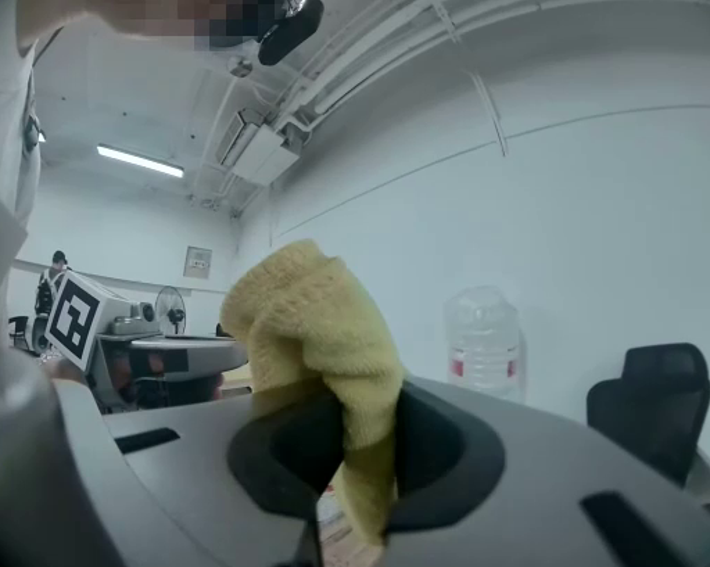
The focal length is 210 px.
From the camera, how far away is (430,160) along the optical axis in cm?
107.3

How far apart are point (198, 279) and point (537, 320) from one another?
15.256ft

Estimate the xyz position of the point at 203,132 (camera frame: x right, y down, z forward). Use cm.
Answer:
(-204.0, -194.4, 208.6)

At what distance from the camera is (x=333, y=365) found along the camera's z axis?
82 mm

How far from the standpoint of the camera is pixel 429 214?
1061 mm

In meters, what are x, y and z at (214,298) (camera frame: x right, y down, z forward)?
(-2.702, 0.310, 3.693)

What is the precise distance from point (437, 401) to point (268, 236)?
2932mm

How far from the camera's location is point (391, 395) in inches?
3.39

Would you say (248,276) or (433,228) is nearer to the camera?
(248,276)

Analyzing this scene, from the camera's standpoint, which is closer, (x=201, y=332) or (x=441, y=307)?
(x=441, y=307)

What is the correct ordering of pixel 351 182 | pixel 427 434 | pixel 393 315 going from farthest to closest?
pixel 351 182 > pixel 393 315 > pixel 427 434

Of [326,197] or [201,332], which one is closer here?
[326,197]

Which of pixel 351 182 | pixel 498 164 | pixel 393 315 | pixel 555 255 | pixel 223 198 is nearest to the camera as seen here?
pixel 555 255

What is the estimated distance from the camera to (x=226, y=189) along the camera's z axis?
2.994 meters

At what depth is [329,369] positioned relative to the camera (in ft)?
0.274

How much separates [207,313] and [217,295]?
389mm

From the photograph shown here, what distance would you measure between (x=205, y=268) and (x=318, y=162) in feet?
10.134

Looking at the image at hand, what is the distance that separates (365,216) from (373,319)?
1407 millimetres

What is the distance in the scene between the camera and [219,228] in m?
3.719

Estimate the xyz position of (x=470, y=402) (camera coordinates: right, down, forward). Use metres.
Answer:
(0.044, 0.047, 0.070)

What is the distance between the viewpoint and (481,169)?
2.816ft

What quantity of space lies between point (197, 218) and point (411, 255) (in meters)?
4.199

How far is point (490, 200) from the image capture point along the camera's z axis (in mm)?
829
